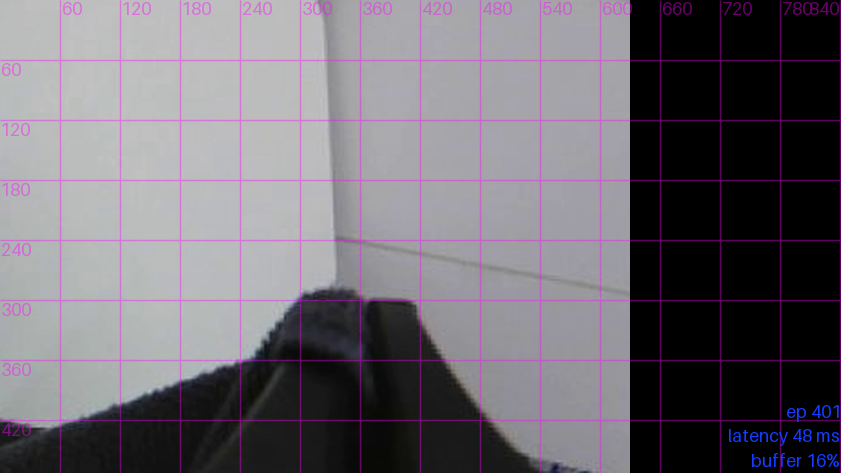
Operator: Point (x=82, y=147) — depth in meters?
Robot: ~0.636 meters.
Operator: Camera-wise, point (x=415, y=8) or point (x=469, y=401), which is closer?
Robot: Point (x=469, y=401).
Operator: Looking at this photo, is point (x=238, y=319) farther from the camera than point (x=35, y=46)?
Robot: Yep.
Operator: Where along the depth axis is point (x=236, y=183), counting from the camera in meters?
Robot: ~0.879 meters.
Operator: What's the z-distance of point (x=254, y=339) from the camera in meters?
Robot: ~0.985 meters.
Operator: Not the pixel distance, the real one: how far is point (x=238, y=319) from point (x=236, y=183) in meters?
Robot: ~0.147 meters.
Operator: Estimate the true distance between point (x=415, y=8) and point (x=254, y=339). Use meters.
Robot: ~0.407 meters.
